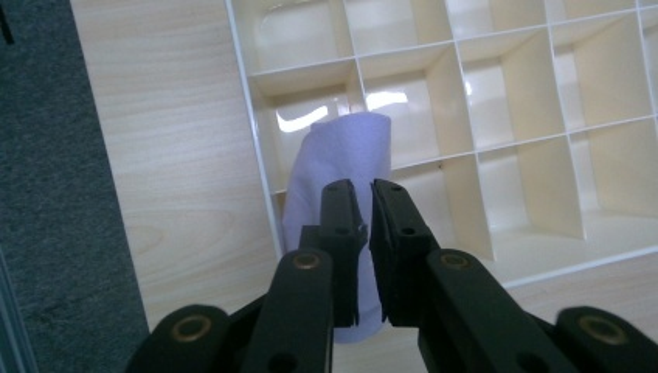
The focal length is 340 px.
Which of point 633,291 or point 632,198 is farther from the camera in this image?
point 633,291

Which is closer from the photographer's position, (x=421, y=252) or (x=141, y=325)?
(x=421, y=252)

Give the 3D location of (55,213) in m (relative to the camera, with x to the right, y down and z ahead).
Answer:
(-0.659, 0.065, 0.803)

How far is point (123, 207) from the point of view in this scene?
0.217 metres

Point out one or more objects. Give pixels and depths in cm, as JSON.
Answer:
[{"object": "pale lilac cloth", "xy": [342, 156], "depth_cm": 14.8}]

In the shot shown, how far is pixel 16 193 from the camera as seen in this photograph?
0.795 meters

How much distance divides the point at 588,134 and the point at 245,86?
0.247 m

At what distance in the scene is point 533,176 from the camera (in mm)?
229

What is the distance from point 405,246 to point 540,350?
3.3 cm

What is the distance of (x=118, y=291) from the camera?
82.2 cm

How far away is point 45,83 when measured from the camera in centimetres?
79.5

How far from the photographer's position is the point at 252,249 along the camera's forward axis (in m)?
0.226

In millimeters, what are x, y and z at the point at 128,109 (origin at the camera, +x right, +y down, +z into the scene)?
(-130, -50, 216)

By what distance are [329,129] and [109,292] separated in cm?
90.6

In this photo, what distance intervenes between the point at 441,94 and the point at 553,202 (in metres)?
0.100

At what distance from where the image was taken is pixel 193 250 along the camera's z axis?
8.74 inches

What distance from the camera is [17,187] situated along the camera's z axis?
79.5cm

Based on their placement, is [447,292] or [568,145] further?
[568,145]
